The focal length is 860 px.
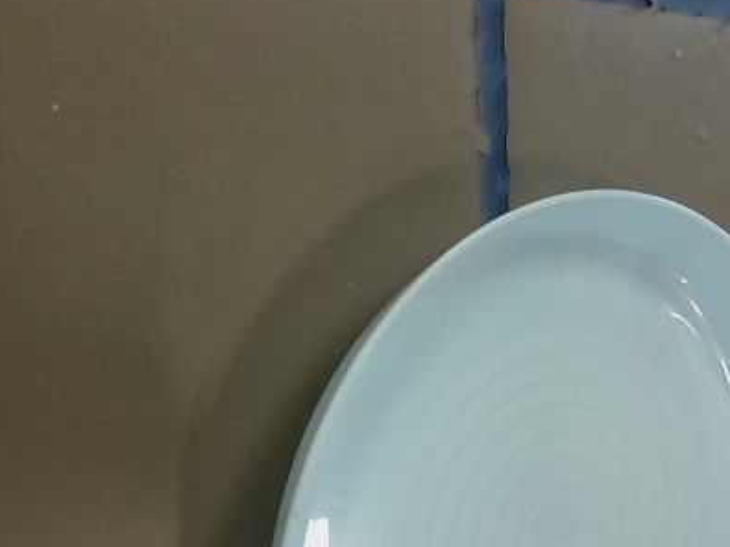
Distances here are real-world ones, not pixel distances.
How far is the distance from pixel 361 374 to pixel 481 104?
0.256 ft

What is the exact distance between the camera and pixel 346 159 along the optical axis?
0.650 ft

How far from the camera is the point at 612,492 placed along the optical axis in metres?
0.240

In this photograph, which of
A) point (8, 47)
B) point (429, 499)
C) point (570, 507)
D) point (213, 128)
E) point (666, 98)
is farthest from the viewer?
point (666, 98)

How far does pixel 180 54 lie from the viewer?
177 millimetres

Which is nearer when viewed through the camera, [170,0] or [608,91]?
[170,0]

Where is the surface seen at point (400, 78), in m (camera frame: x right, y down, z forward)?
(0.008, -0.047, 0.205)

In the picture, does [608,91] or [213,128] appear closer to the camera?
[213,128]

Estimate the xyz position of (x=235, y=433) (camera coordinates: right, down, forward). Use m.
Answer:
(-0.028, 0.034, 0.185)

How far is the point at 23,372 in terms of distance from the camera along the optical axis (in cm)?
16.2

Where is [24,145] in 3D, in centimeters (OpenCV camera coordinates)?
(-6.5, -2.4, 16.1)

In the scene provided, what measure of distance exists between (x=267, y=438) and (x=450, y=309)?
0.053m

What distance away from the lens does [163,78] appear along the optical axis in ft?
0.574

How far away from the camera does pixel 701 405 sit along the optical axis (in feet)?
0.848

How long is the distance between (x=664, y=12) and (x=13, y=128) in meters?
0.186

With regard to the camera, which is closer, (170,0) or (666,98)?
(170,0)

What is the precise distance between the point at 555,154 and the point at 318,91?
0.072 metres

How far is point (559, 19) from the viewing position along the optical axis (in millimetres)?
231

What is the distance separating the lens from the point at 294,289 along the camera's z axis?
192mm

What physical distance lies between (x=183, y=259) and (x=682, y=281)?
145 mm

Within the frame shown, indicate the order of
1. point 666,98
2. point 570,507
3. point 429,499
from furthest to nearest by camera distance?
1. point 666,98
2. point 570,507
3. point 429,499

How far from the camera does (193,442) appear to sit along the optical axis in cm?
18.0

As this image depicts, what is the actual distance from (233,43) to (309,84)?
2.0 centimetres
